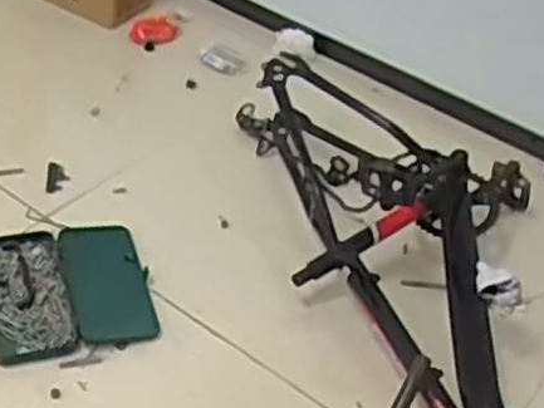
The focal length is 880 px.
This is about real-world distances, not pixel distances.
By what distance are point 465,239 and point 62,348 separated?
0.653 m

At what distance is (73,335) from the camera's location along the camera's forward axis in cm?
125.3

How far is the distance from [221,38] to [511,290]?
831mm

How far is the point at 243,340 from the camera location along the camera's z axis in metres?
1.313

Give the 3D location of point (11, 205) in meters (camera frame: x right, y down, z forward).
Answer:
(-0.430, 0.002, 1.444)

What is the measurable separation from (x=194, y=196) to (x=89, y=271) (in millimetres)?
257

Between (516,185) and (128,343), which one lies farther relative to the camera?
(516,185)

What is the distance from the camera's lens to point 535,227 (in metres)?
1.608

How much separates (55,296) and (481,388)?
0.640 meters

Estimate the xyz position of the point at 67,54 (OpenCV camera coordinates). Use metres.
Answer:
(-0.430, -0.314, 1.836)

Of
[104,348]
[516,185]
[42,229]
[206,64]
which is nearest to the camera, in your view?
[104,348]

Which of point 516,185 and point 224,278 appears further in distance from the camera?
point 516,185

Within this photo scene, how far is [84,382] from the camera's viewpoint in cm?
120.8

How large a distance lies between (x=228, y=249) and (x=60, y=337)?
330mm

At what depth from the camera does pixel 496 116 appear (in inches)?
68.65

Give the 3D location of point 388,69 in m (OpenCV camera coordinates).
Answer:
(0.250, -0.288, 1.884)

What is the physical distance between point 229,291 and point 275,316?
8.3cm

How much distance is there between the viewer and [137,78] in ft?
5.833

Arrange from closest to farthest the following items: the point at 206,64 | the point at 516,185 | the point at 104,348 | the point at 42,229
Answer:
the point at 104,348
the point at 42,229
the point at 516,185
the point at 206,64

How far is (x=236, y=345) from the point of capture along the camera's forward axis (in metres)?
1.307

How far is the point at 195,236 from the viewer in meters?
1.454

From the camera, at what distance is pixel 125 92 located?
1.745 m

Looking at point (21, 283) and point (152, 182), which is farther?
point (152, 182)
